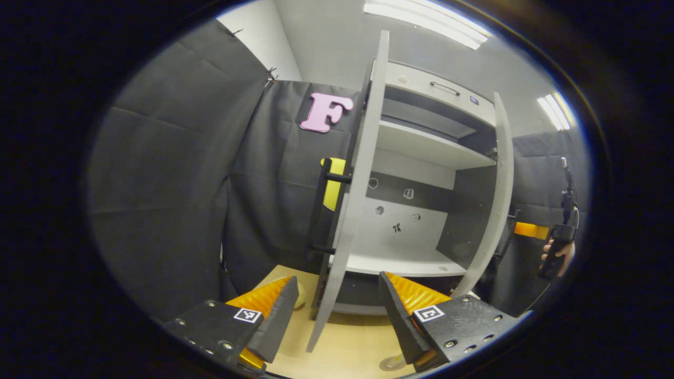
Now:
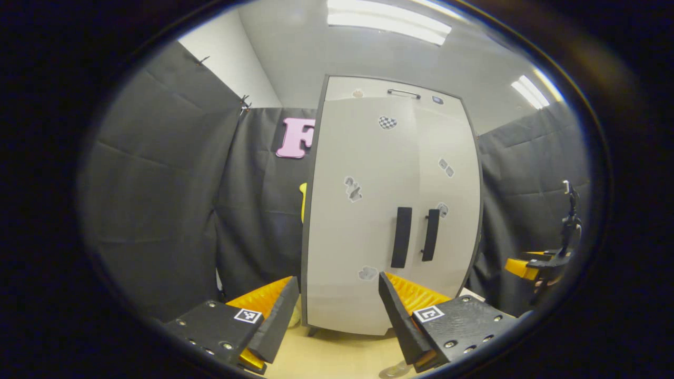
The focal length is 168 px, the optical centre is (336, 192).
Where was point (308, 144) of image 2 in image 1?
[334, 120]
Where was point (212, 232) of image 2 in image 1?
[223, 200]
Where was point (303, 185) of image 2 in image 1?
[324, 159]
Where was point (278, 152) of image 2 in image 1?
[302, 125]
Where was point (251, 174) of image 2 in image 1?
[272, 143]
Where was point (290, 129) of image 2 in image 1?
[317, 103]
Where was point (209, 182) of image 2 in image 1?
[226, 148]
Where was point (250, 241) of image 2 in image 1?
[262, 212]
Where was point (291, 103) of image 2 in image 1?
[313, 80]
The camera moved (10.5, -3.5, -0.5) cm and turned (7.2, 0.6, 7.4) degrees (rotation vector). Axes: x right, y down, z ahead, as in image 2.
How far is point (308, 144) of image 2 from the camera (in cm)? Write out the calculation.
Match in image 1: (334, 120)
Lens distortion: too large to triangulate
Depth: about 105.3 cm
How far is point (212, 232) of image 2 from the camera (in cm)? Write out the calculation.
Match in image 1: (223, 200)
Lens distortion: too large to triangulate
Depth: about 77.6 cm
